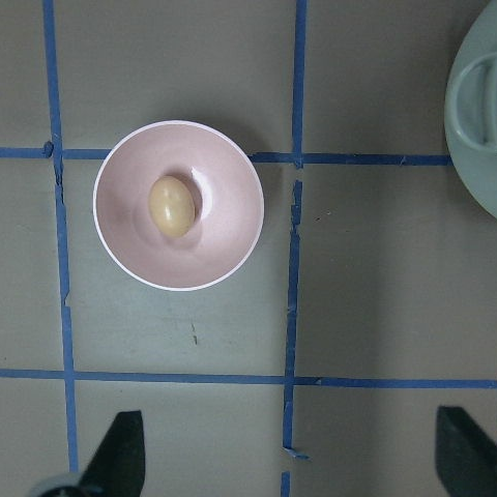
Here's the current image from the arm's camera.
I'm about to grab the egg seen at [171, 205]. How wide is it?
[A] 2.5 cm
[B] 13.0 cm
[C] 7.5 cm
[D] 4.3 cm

[D]

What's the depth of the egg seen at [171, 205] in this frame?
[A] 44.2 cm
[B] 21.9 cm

[A]

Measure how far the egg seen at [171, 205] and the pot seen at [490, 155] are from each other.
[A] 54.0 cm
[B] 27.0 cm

[B]

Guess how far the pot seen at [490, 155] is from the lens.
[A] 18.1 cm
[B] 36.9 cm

[B]

